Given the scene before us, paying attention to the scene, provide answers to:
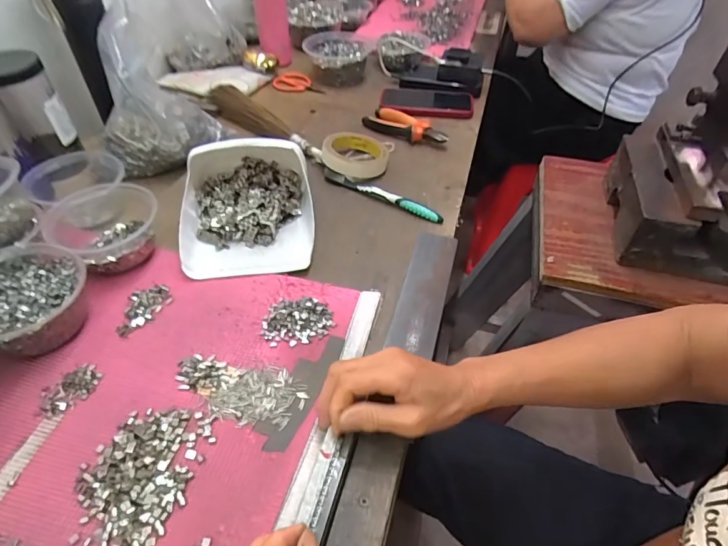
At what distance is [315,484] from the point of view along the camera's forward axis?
32.8 cm

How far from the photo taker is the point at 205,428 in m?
0.37

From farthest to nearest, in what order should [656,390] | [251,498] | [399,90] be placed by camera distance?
[399,90], [656,390], [251,498]

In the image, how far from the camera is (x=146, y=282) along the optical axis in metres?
0.48

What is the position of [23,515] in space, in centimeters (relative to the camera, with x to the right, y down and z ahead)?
(-25.2, 18.0, 32.7)

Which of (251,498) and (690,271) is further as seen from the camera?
(690,271)

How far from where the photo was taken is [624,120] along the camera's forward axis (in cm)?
105.1

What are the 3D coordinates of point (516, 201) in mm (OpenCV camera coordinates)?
(463, -217, 1337)

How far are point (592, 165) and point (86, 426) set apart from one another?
2.581 feet

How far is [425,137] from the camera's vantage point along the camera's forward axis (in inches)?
28.05

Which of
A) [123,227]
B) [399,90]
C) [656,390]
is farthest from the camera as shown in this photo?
[399,90]

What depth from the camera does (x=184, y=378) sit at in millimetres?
406

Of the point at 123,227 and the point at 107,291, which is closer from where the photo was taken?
the point at 107,291

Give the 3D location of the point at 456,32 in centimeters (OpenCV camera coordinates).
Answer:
(22.9, -59.9, 109.7)

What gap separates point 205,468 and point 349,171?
0.42 metres

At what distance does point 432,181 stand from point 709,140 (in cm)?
33.1

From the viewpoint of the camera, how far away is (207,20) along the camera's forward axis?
834 millimetres

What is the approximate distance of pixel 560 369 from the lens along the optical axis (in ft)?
1.23

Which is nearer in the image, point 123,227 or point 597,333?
point 597,333

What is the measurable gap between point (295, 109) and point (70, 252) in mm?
484

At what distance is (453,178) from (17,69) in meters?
0.60

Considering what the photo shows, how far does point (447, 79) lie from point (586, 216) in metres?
0.37

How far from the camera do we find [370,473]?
1.189 ft
